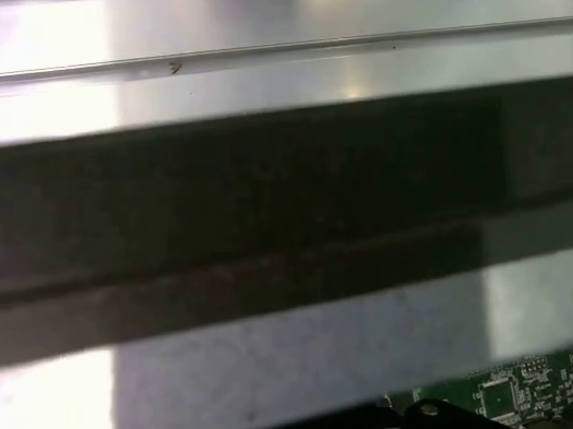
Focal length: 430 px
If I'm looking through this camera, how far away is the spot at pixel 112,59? 198 millimeters
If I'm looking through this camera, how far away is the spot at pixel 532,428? 190 millimeters
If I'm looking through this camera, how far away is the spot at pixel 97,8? 195 millimeters
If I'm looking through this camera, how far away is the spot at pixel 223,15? 208 millimeters
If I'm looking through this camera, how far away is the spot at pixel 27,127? 196 millimeters
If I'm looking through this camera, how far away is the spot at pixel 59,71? 194 millimeters
